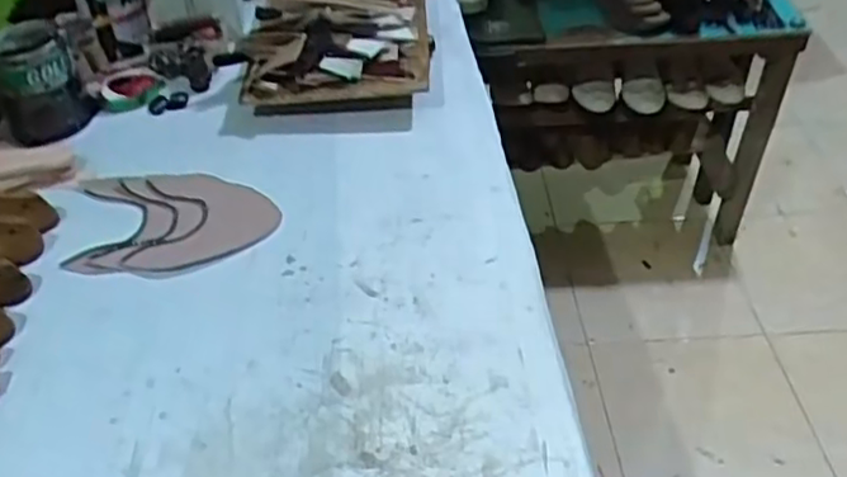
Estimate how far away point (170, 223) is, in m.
0.933
